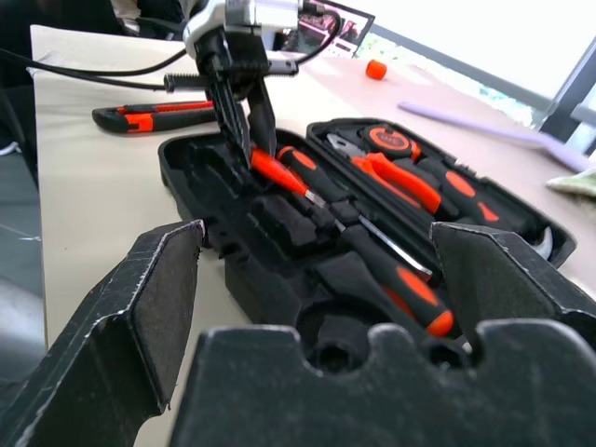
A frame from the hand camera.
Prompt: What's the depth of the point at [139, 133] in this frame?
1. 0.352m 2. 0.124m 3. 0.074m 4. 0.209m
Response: 1

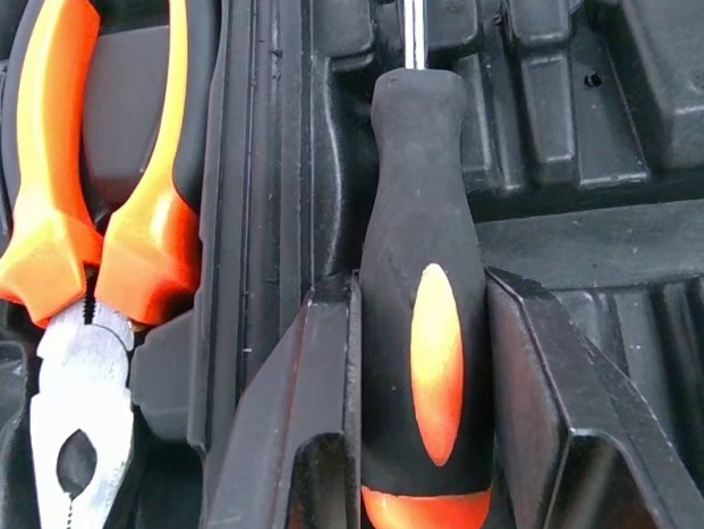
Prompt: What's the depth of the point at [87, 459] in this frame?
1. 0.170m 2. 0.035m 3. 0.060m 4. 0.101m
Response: 4

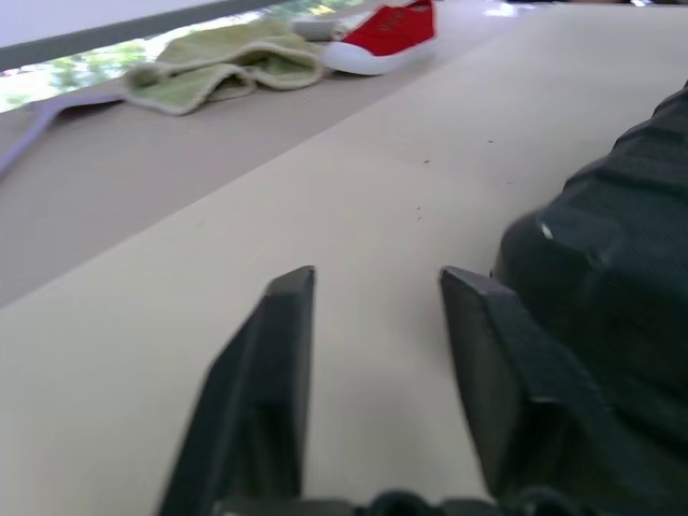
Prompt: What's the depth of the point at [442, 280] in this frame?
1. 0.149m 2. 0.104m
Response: 2

